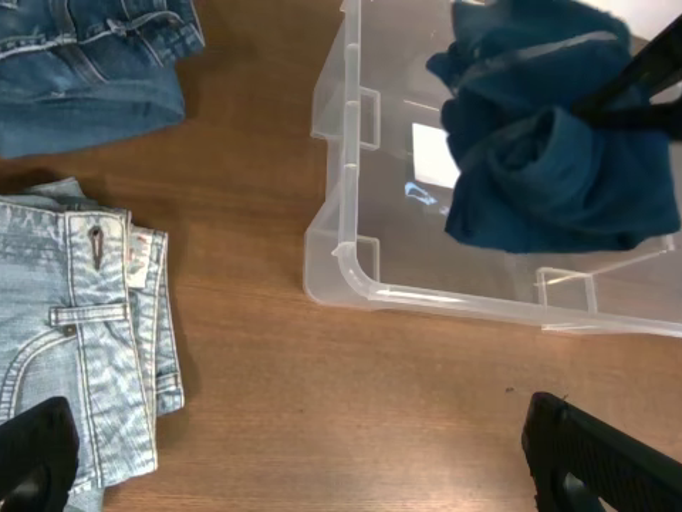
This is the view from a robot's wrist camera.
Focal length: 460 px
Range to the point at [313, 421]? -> roughly 40 cm
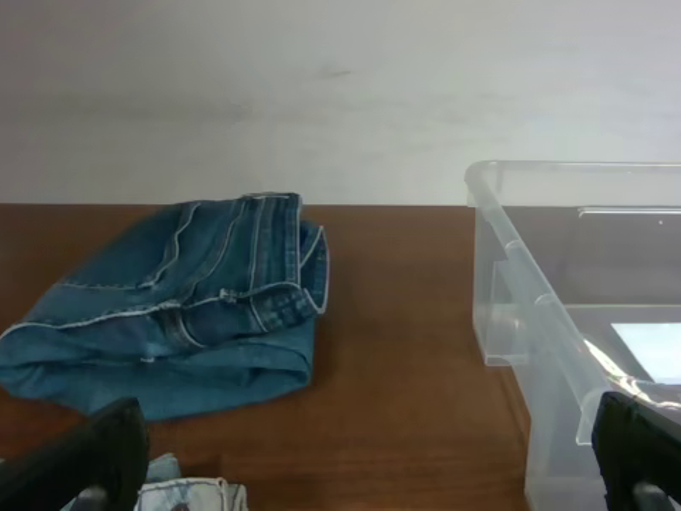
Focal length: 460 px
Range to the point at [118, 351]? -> roughly 30 cm
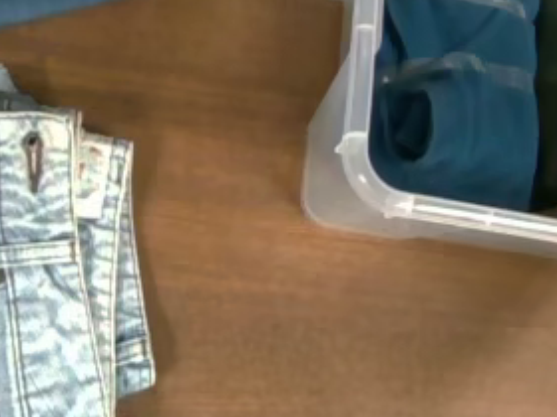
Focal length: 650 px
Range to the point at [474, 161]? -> roughly 37 cm
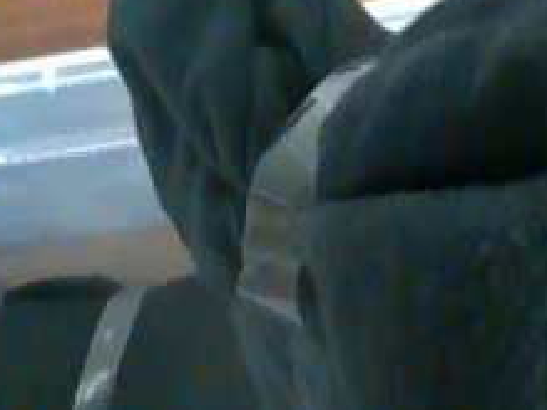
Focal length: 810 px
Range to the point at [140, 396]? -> roughly 28 cm
